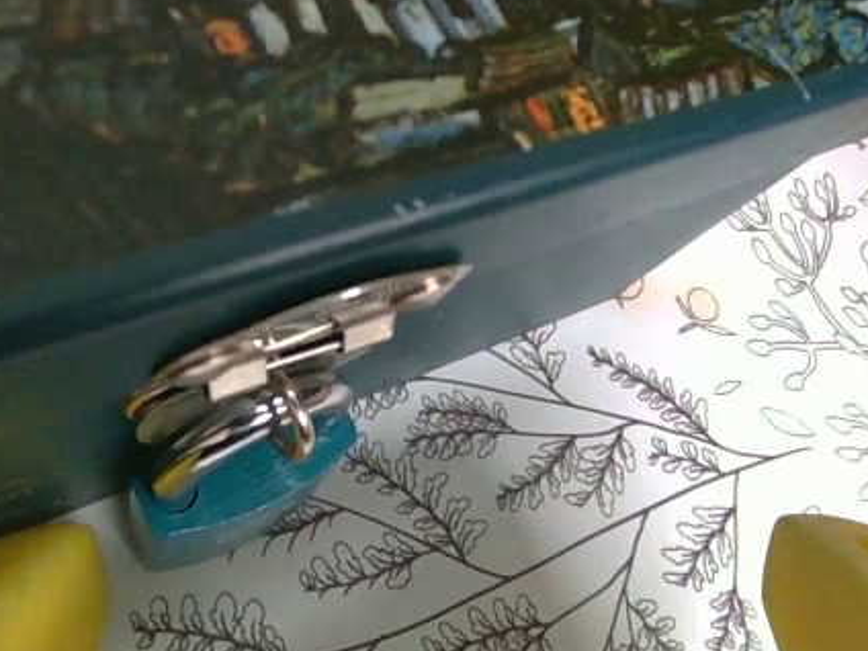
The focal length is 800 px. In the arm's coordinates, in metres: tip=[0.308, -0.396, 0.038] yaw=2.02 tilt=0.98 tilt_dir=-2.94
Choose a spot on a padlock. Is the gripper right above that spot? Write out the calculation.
Padlock: pixel (240, 492)
Spot straight below the gripper: (386, 574)
Offset right in the picture ≈ -0.024 m
Offset up in the picture ≈ 0.006 m
Picture right, in the arm's axes = (cos(yaw), sin(yaw)) = (cos(2.02), sin(2.02)) = (-0.434, 0.901)
Picture up, in the arm's axes = (-sin(yaw), cos(yaw)) = (-0.901, -0.434)
Move = offset right · picture right + offset up · picture up = -0.024 · (-0.434, 0.901) + 0.006 · (-0.901, -0.434) = (0.005, -0.024) m
Goal = tip + move = (0.308, -0.396) + (0.005, -0.024) = (0.313, -0.420) m
Length of the move = √(0.005² + (-0.024)²) = 0.025 m
Lined up (within 0.02 m)? 0.025 ≥ 0.02, so no
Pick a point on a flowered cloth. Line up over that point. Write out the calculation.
Flowered cloth: pixel (619, 590)
Spot straight below the gripper: (386, 574)
Offset right in the picture ≈ 0.036 m
Offset up in the picture ≈ -0.001 m
Picture right, in the arm's axes = (cos(yaw), sin(yaw)) = (cos(2.02), sin(2.02)) = (-0.434, 0.901)
Picture up, in the arm's axes = (-sin(yaw), cos(yaw)) = (-0.901, -0.434)
Move = offset right · picture right + offset up · picture up = 0.036 · (-0.434, 0.901) + (-0.001) · (-0.901, -0.434) = (-0.015, 0.033) m
Goal = tip + move = (0.308, -0.396) + (-0.015, 0.033) = (0.293, -0.363) m
Length of the move = √((-0.015)² + 0.033²) = 0.036 m
Lined up to begin with (within 0.02 m)? 0.036 ≥ 0.02, so no
